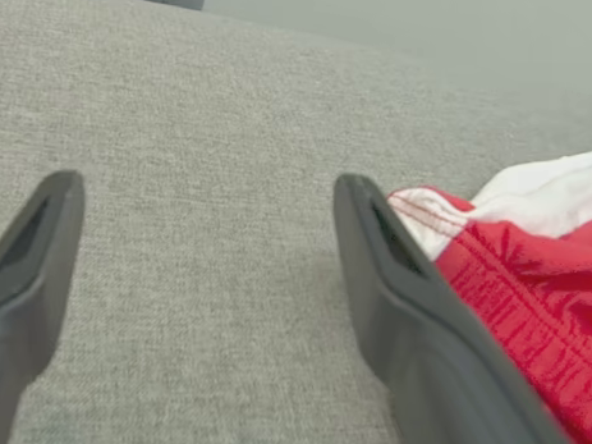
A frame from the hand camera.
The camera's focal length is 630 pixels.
Depth to the spot at (x=354, y=126), please.
A: 11 in
B: 22 in
A: 11 in

How much distance separates the camera from the spot at (x=293, y=134)?
A: 18 in
B: 10 in
B: 10 in

Would the spot at (x=535, y=40) be farther from the viewpoint than the spot at (x=317, y=201)?
A: No
B: Yes
B: Yes

If I'm looking through this camera, how far away is the spot at (x=123, y=392)?
A: 4 in
B: 2 in
C: 6 in
D: 3 in
C: 6 in

What's the camera depth reading for the spot at (x=380, y=42)?
A: 7 in
B: 30 in
C: 15 in
B: 30 in

What distance is the spot at (x=27, y=118) from the camera at?
A: 8 in
B: 14 in
A: 8 in

